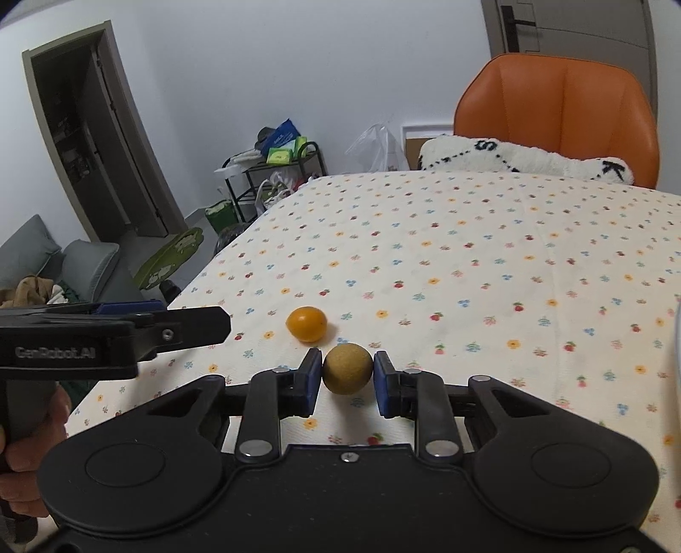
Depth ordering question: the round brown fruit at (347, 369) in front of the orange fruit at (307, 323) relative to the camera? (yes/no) Yes
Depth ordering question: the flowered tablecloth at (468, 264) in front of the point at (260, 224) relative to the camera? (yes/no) Yes
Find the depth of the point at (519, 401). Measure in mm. ~75 millimeters
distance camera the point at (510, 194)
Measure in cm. ~30.4 centimeters
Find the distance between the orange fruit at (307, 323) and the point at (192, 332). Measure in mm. ~82 millimeters
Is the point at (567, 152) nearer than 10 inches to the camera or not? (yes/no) No
